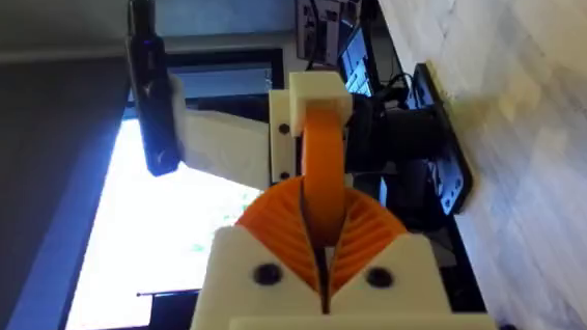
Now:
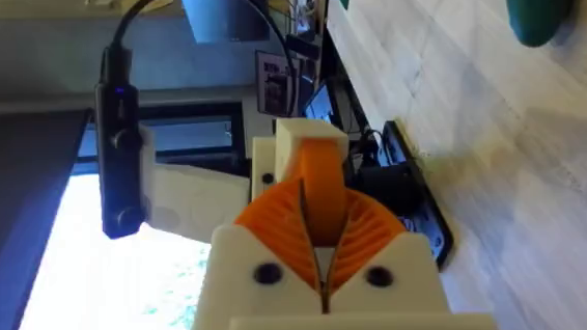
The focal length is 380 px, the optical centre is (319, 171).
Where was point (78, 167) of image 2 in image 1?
[129, 111]
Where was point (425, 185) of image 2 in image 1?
[451, 128]
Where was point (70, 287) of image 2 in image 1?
[125, 222]
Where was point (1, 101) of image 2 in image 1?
[57, 47]
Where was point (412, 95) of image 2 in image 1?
[444, 37]
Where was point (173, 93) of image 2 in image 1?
[215, 40]
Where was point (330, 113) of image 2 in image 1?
[365, 58]
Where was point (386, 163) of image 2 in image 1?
[414, 106]
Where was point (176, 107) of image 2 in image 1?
[218, 53]
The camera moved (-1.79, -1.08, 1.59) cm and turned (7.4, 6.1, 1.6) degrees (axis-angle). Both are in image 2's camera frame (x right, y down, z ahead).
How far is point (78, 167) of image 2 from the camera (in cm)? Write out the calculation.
In image 1: (129, 111)
Lens distortion: small
With the camera's turn undone = (129, 111) rotated by (-7.4, -6.1, -1.6) degrees = (77, 165)
Parallax in y = 165 - 167 = -2 px, too small to triangulate
Estimated depth: about 226.7 cm
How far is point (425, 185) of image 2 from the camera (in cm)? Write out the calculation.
In image 1: (451, 128)
Lens distortion: small
With the camera's turn undone = (451, 128) rotated by (-7.4, -6.1, -1.6) degrees = (406, 175)
Parallax in x = 406 - 425 = -19 px
Pixels from centre = 406 - 319 = 87 px
Depth = (focal length * move right - pixels from centre * move ahead) / parallax = (380 * (-1.79) - 87 * 1.59) / (-19) = (-680.2 - 138.33) / (-19) = -818.53 / (-19) = 43.1 cm
